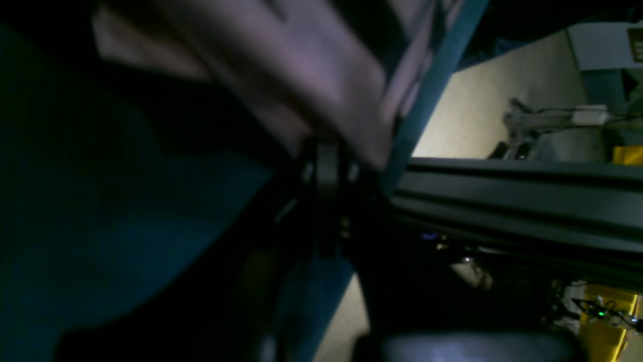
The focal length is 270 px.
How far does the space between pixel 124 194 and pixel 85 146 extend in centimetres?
1.8

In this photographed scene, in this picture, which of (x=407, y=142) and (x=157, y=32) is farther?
(x=407, y=142)

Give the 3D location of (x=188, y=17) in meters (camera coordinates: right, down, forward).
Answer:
(-0.047, -0.057, 0.093)

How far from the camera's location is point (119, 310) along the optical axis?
95 mm

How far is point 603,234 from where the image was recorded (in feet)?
0.507

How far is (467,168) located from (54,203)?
0.854 feet

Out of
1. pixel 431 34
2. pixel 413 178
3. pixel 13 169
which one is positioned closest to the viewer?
pixel 13 169

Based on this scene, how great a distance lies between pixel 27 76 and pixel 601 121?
7.068 ft

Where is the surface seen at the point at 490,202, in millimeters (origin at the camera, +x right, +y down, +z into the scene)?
(125, 15, 208)

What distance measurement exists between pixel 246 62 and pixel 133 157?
2.08 inches

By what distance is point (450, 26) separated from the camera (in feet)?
0.556

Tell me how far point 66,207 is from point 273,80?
82 mm

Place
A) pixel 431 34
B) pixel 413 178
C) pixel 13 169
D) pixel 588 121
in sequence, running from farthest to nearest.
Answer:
pixel 588 121 → pixel 413 178 → pixel 431 34 → pixel 13 169

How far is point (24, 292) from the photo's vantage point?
80 mm

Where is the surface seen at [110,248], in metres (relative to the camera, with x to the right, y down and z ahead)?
(-0.073, 0.022, 0.091)

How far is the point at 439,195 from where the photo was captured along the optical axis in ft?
0.788

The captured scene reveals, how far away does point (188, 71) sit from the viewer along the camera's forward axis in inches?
3.77

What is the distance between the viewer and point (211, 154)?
10.4 cm

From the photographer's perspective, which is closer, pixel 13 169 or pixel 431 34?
pixel 13 169

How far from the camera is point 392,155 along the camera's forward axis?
6.18 inches

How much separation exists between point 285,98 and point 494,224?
0.574 feet

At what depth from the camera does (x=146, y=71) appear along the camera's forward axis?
0.089 meters

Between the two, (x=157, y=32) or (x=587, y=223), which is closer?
(x=157, y=32)
